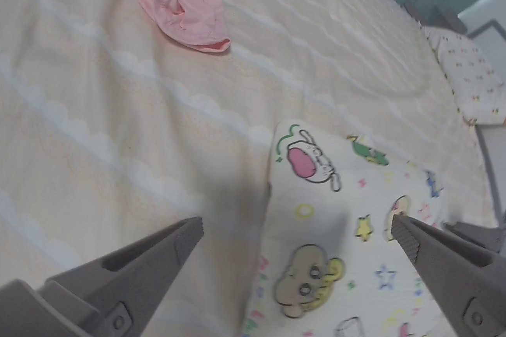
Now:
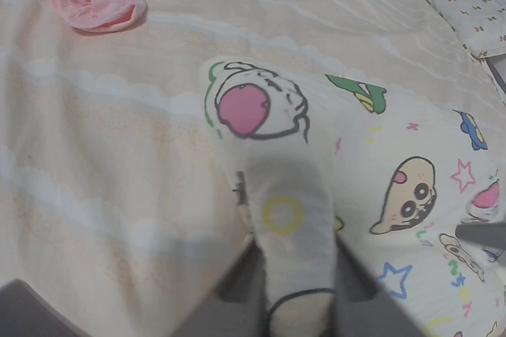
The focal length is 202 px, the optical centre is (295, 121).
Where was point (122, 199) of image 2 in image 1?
[215, 195]
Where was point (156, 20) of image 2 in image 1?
[238, 53]
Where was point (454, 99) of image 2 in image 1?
[434, 160]
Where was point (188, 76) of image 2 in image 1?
[263, 113]
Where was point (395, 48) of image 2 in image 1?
[399, 111]
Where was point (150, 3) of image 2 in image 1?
[231, 32]
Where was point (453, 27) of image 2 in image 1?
[453, 90]
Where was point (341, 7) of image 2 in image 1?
[367, 67]
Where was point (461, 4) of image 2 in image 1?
[466, 71]
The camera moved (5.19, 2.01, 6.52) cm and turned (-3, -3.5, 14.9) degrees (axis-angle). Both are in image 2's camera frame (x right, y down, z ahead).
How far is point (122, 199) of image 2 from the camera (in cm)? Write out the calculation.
In image 1: (215, 195)
Lens distortion: too large to triangulate
Depth ≈ 7.8 cm
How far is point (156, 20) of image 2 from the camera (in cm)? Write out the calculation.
In image 1: (238, 53)
Lens distortion: too large to triangulate
Depth ≈ 14.0 cm
